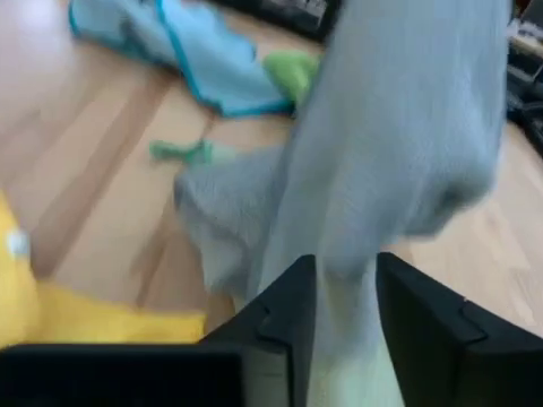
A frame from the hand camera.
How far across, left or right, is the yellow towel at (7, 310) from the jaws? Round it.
left by 14 centimetres
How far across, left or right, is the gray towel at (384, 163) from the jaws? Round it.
right by 1 centimetre
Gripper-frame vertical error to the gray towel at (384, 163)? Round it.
up by 3 centimetres
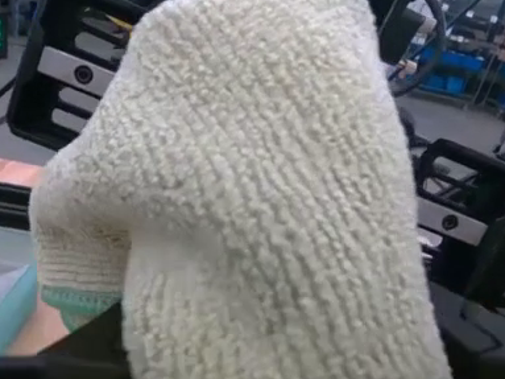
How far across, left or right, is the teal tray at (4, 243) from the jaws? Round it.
left by 23 centimetres
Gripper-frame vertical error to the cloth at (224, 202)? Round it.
up by 3 centimetres
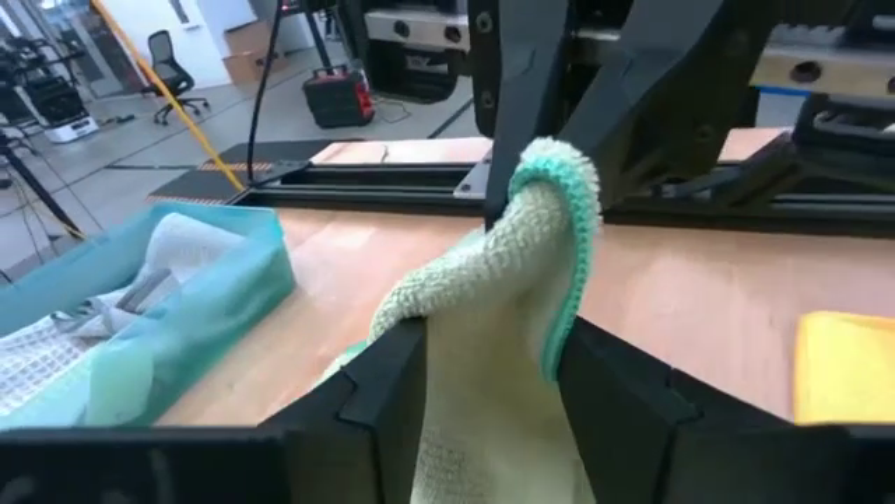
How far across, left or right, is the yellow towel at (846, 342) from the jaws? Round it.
right by 19 centimetres
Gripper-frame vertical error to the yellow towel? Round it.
down by 6 centimetres
